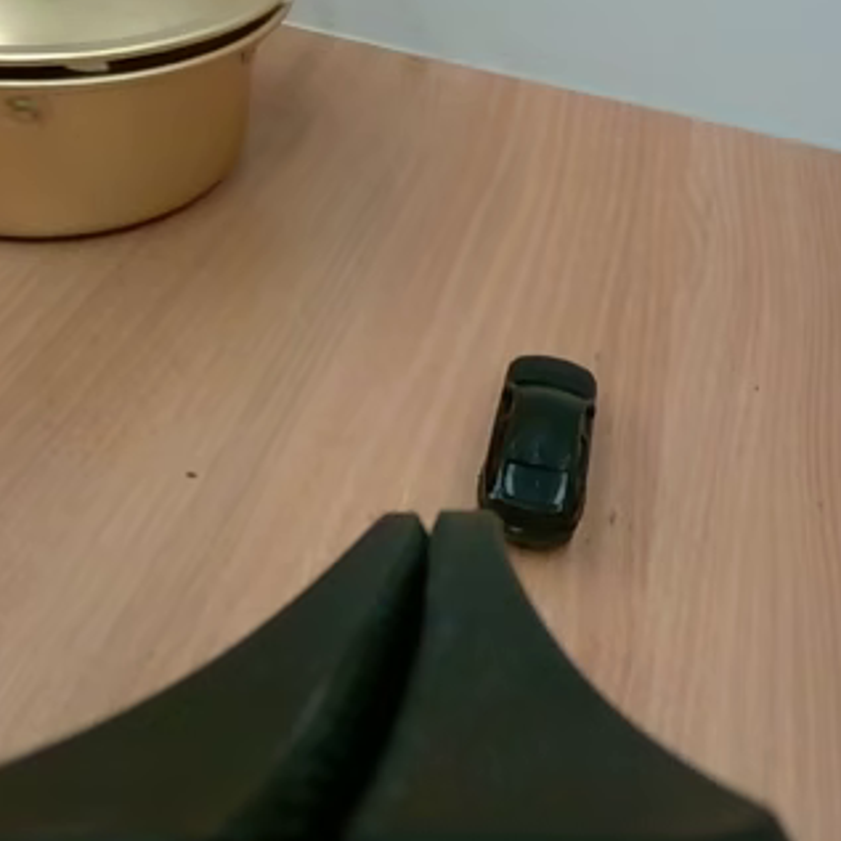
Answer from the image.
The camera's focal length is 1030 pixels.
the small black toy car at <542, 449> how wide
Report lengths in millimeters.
About 27 millimeters, judging by the image.
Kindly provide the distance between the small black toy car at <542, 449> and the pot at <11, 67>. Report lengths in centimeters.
Looks like 17.9 centimeters.
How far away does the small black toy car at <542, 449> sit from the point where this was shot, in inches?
Looks like 10.6 inches.
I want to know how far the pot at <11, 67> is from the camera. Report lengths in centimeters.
About 28.1 centimeters.
